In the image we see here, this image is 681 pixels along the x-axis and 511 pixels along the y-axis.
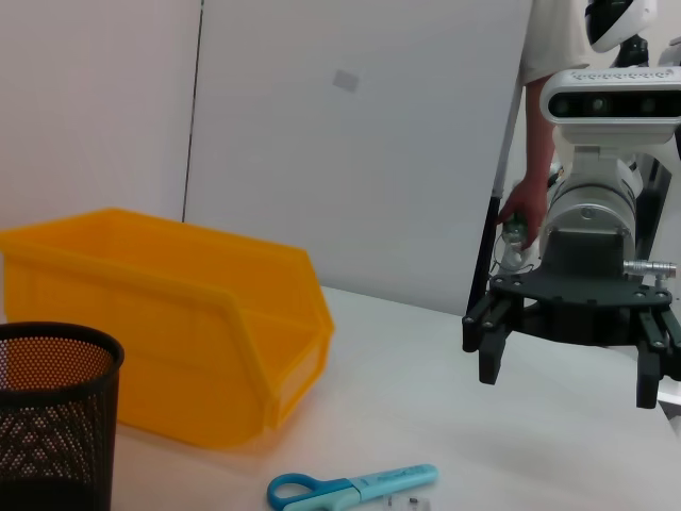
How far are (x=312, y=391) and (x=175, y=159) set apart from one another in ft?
1.36

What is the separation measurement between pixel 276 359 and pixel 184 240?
12.3 cm

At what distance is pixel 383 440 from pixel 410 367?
0.474ft

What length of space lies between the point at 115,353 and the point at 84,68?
1.264ft

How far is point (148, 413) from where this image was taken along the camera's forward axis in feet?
1.45

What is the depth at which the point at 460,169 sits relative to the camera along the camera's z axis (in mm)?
794

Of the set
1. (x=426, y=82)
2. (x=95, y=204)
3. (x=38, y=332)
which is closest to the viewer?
(x=38, y=332)

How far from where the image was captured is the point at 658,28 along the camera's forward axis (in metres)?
2.14

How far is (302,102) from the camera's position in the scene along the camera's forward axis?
2.681ft

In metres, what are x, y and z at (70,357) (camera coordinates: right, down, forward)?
(-0.143, 0.054, 0.355)

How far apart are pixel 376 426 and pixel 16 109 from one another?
1.281 ft

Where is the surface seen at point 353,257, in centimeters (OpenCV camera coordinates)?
(2.6, -0.2, 84.3)

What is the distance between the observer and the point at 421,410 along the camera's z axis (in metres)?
0.54

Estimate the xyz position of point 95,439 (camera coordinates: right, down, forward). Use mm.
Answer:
(-114, 87, 314)

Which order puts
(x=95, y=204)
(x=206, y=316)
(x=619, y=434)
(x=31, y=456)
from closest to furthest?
1. (x=31, y=456)
2. (x=206, y=316)
3. (x=619, y=434)
4. (x=95, y=204)

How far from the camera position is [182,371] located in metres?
0.42

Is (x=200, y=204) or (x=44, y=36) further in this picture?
(x=200, y=204)

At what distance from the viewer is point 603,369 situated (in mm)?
697

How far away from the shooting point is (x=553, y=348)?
736mm

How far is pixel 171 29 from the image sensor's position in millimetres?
763

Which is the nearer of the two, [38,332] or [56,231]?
[38,332]

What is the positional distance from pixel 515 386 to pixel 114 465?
37.4 cm

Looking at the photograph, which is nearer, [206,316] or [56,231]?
[206,316]
